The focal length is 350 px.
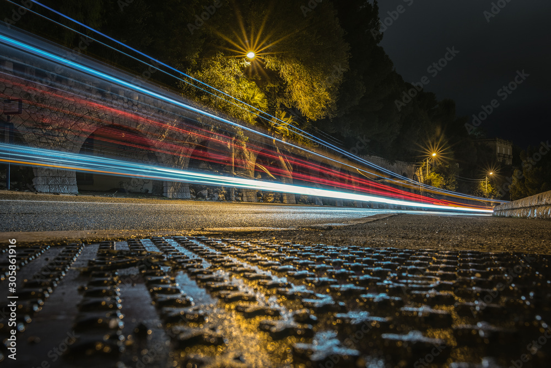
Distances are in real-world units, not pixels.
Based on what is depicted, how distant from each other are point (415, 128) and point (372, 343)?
149 feet

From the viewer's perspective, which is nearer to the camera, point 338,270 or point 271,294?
point 271,294

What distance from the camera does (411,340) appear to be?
729mm

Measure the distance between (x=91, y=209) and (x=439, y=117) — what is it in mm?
61505

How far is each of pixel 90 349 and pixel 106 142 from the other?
1769cm

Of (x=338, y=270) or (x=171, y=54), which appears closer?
(x=338, y=270)

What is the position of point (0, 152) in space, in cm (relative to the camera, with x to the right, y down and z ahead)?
(-806, -92, 1030)

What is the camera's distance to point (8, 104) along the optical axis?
32.5 ft

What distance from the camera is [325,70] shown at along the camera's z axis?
1825cm

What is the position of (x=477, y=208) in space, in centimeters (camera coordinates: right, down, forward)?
(3363, 403, 5838)

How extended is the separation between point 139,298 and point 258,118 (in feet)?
62.2

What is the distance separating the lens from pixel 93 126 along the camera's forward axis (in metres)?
12.2

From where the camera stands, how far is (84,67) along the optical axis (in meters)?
11.8

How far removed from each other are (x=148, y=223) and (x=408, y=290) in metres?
4.11

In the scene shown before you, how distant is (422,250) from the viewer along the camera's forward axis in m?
2.25

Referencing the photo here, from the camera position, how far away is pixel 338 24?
63.4 ft

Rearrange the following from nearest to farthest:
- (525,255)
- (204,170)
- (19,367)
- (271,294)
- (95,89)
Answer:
(19,367) < (271,294) < (525,255) < (95,89) < (204,170)

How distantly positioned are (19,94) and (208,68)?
759cm

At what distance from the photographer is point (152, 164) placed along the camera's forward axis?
15.5 metres

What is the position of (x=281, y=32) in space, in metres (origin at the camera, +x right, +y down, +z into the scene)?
(0.28, -7.25, 16.88)

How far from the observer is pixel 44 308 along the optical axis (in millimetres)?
916

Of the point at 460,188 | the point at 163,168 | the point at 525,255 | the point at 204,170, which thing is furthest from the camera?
the point at 460,188

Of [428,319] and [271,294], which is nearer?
[428,319]
